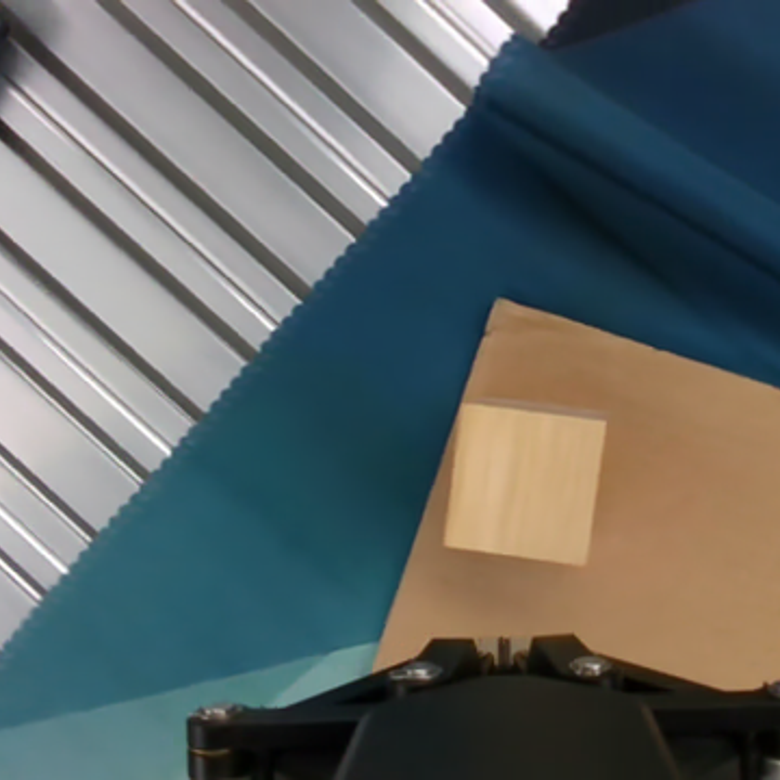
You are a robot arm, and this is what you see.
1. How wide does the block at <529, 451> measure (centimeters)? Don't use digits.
six centimetres
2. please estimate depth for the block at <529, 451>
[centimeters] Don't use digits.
forty centimetres
